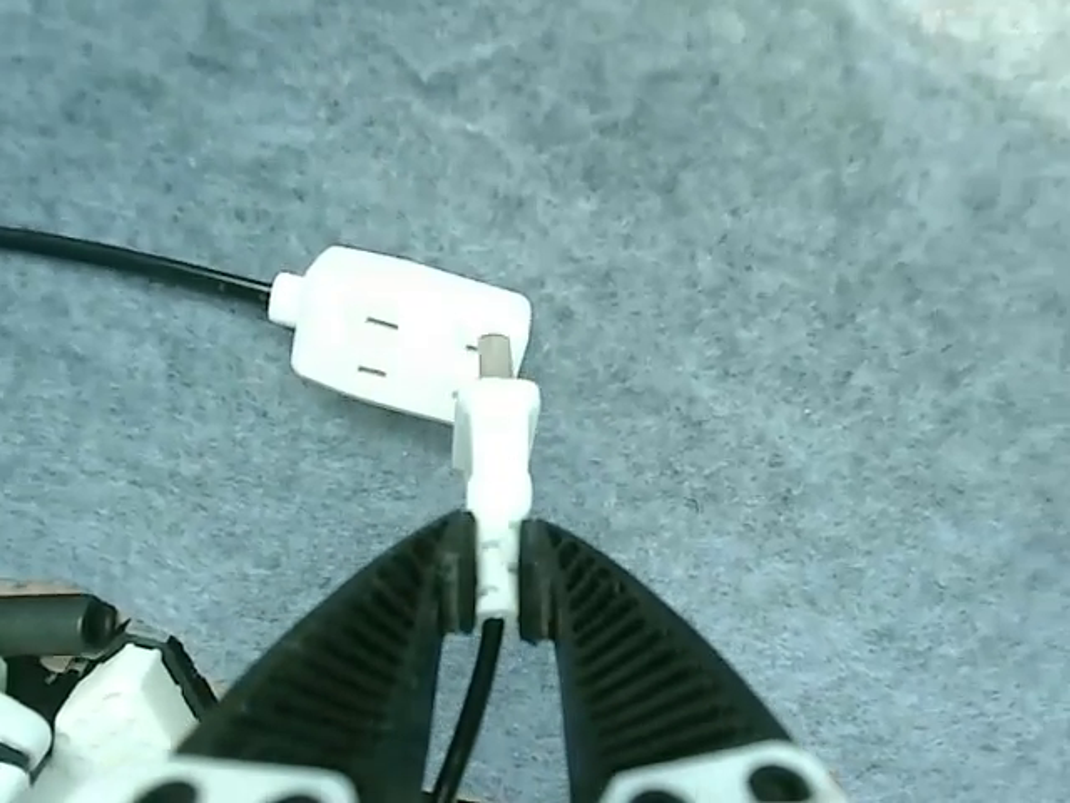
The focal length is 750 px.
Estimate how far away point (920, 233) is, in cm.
16.6
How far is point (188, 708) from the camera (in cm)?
23.7
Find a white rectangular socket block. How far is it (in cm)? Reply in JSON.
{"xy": [388, 327], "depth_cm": 15.9}
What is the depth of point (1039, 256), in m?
0.170
